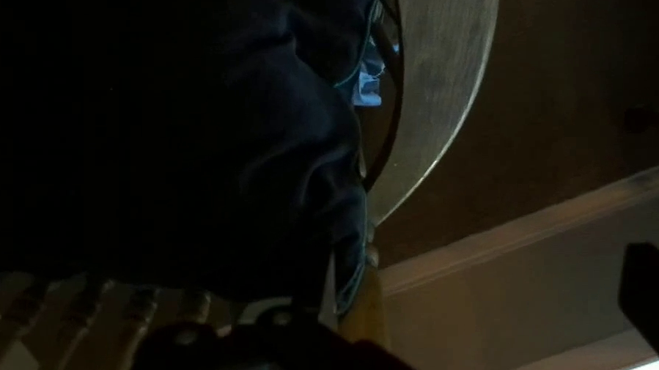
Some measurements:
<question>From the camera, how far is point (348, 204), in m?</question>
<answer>0.371 m</answer>
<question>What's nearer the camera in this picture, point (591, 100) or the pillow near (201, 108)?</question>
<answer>The pillow near (201, 108)</answer>
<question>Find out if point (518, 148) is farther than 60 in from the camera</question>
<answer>No</answer>
